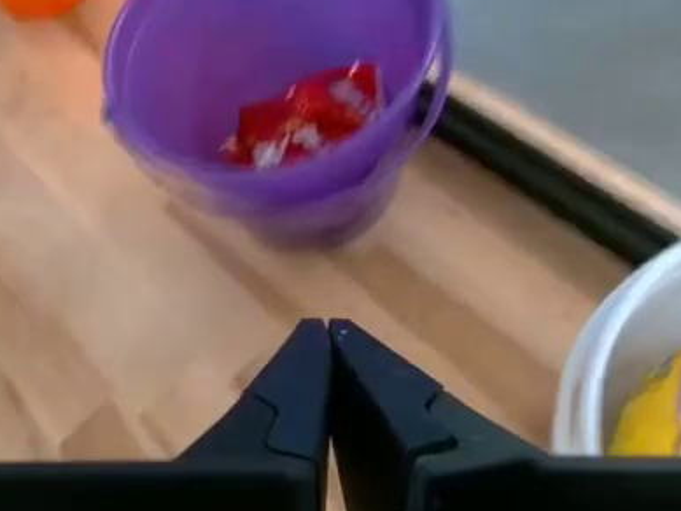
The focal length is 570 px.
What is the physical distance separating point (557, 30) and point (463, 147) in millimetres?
1246

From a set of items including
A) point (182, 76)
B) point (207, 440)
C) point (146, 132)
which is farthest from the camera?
point (182, 76)

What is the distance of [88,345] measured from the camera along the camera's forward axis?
31.6cm

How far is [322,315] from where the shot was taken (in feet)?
1.01

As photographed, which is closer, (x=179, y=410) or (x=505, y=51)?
(x=179, y=410)

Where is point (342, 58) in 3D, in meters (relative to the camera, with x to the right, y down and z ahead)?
(0.000, -0.112, 0.322)

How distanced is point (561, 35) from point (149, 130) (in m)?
1.36

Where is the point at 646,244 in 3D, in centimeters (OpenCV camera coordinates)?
(14.6, -0.6, 29.0)

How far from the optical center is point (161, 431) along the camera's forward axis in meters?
0.29

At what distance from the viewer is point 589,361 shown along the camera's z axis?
176mm

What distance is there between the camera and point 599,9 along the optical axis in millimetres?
1399

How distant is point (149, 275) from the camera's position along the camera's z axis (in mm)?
328

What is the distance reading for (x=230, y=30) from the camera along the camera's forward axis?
29.9 centimetres

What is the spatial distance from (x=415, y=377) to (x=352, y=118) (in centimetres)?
23.4

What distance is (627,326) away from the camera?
184mm

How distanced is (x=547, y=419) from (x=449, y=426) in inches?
9.18

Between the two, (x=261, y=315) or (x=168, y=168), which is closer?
(x=168, y=168)

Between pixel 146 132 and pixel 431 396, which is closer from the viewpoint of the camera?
pixel 431 396

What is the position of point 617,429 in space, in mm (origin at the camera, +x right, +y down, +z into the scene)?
(106, 68, 234)

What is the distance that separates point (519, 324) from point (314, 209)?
12.5 centimetres

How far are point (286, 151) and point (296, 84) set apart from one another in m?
0.05

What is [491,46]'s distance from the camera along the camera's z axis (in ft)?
4.59

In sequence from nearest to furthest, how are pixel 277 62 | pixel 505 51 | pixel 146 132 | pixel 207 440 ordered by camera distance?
pixel 207 440 < pixel 146 132 < pixel 277 62 < pixel 505 51
